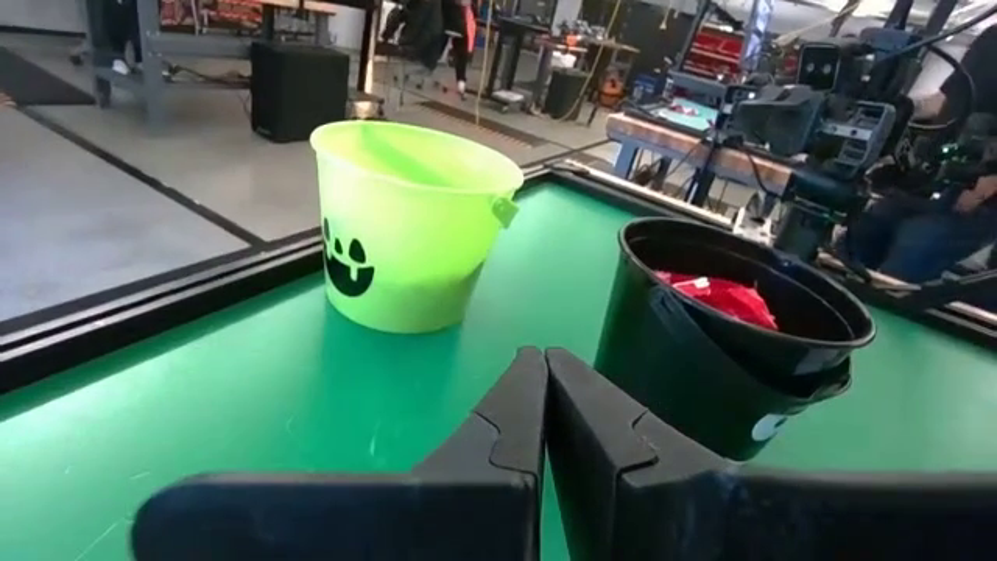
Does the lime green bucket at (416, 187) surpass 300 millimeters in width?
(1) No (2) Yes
1

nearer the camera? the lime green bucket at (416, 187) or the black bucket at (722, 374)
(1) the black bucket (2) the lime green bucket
1

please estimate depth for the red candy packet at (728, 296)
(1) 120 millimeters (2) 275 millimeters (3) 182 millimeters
2

